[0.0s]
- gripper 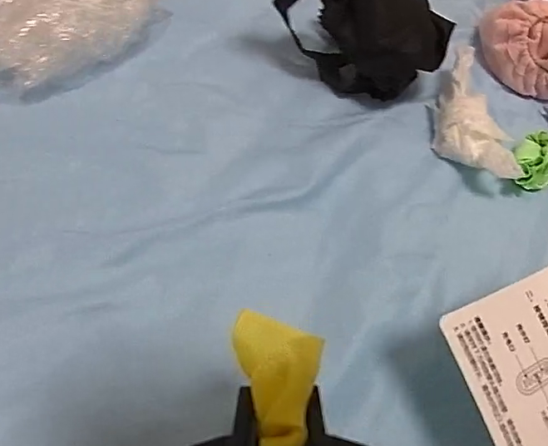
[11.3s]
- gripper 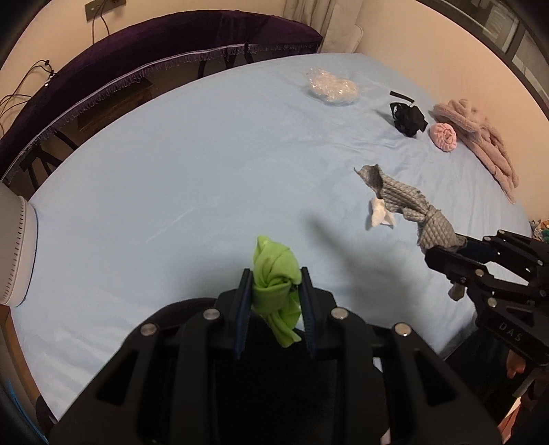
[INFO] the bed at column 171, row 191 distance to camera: 28cm.
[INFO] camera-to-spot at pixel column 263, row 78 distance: 46cm.
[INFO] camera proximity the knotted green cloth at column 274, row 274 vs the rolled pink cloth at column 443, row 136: The knotted green cloth.
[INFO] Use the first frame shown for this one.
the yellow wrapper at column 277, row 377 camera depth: 10cm.
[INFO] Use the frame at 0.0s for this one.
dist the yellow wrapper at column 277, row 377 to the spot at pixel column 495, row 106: 32cm.
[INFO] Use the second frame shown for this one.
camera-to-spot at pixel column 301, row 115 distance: 39cm.
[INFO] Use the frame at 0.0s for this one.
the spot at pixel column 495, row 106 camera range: 35cm.
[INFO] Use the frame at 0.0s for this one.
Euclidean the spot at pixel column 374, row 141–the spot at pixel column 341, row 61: 6cm.
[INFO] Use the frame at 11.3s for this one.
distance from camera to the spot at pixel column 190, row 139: 33cm.
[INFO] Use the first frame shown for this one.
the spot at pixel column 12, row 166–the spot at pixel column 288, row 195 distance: 16cm.
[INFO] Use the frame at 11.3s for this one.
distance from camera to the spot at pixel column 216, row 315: 8cm.
